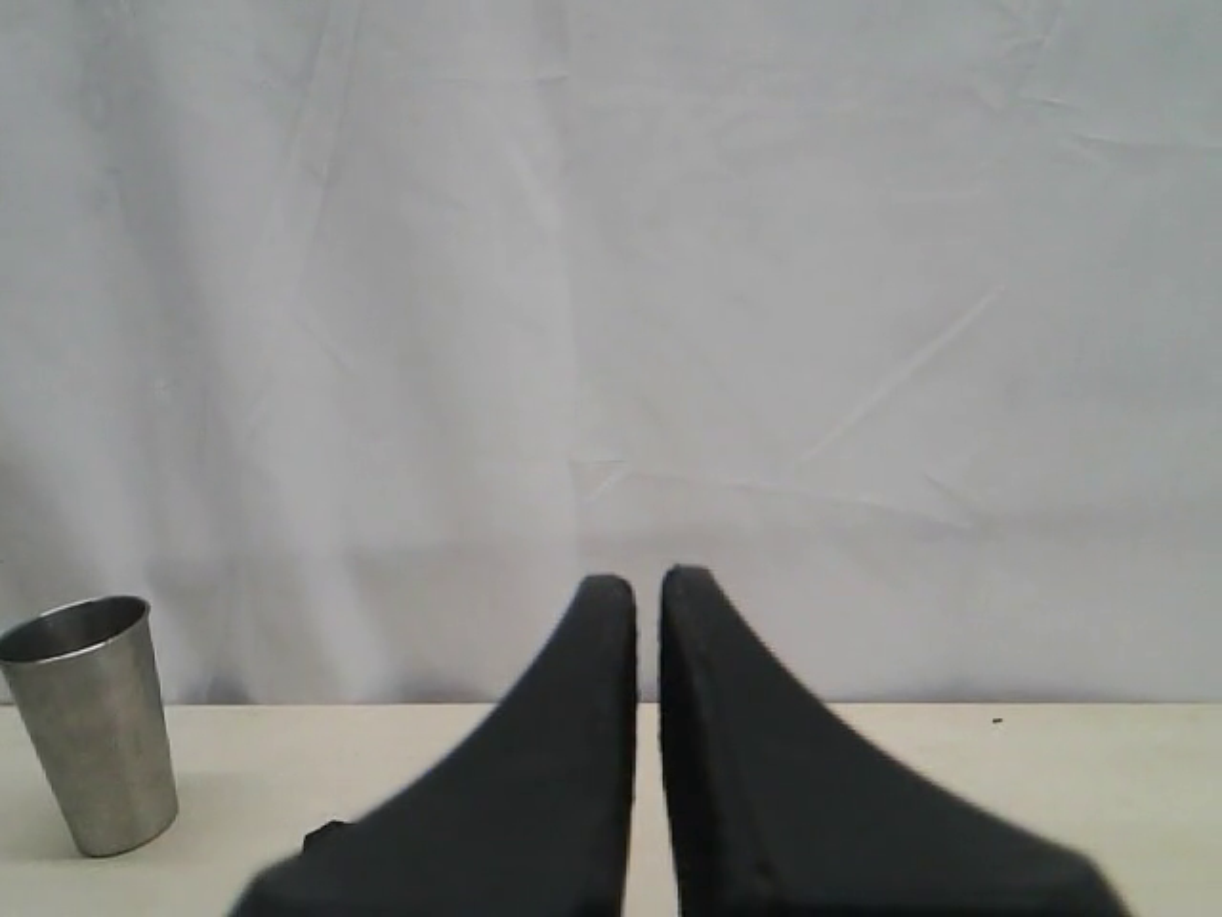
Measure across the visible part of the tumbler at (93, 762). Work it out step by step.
Actual span ≈ 16.1 cm
Edges: (70, 606), (107, 856)
Span in pixels = √((107 - 70)² + (856 - 606)²) = 253 px
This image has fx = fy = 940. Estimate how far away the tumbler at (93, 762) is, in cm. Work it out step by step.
Depth = focal length × actual span / span in pixels = 940 × 16.1 / 253 = 59.8 cm
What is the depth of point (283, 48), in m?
0.629
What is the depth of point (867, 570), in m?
0.667
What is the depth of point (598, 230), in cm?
63.5
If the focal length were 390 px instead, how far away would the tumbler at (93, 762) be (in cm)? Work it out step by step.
Depth = focal length × actual span / span in pixels = 390 × 16.1 / 253 = 24.8 cm
